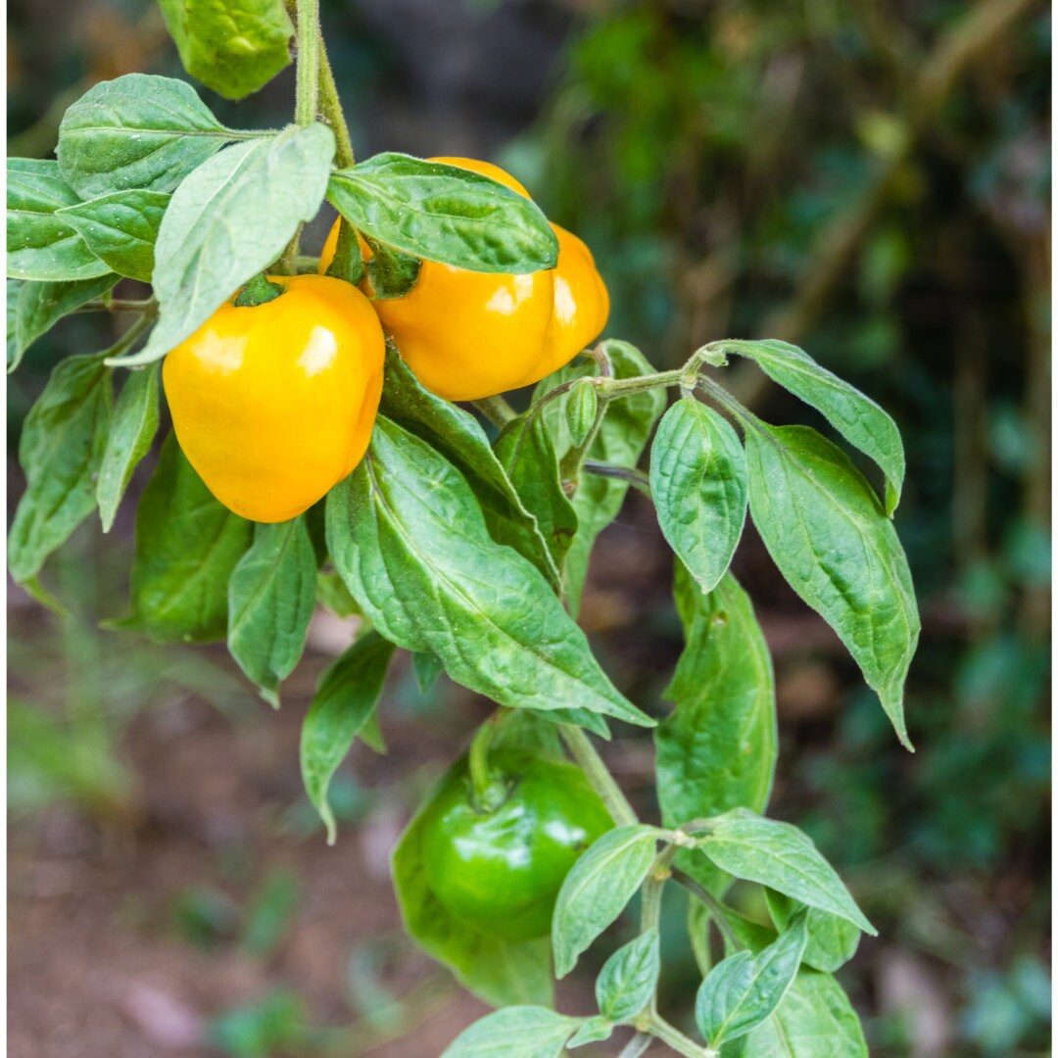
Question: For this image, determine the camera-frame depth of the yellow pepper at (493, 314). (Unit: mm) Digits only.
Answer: 344

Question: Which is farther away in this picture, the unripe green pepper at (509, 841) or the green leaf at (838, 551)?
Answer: unripe green pepper

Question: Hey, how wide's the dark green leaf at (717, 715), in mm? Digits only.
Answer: 23

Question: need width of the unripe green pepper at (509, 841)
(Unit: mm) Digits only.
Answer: 43

